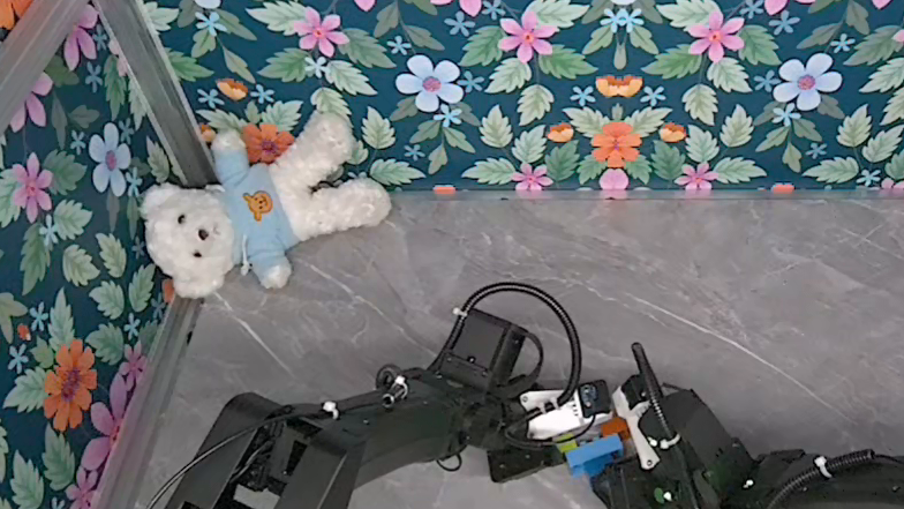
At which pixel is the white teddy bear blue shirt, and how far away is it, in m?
(248, 221), 1.096 m
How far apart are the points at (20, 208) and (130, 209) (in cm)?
21.0
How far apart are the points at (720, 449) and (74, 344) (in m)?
0.74
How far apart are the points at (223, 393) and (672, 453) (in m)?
0.59
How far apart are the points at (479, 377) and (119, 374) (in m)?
0.55
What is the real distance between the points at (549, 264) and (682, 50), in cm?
32.9
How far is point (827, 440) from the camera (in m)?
1.00
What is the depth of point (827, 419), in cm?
100.3
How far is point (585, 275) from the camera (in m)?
1.14
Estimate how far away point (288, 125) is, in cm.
116.5
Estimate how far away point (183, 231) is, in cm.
105.8
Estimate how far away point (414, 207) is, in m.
1.22
